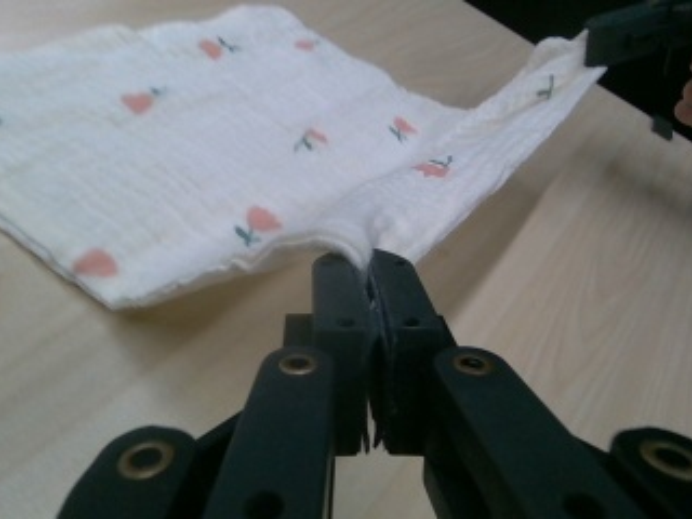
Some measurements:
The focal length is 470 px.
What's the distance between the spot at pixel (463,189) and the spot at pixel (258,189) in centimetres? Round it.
About 10 cm.
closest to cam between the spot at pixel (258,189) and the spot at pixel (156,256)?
Closer: the spot at pixel (156,256)
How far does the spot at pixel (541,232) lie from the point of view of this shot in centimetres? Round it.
29 cm from the camera.
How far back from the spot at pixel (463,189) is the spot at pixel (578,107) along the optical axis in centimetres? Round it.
28 cm.
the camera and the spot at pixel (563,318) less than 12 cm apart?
no
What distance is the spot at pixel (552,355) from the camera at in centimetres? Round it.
The spot at pixel (552,355) sits about 23 cm away.
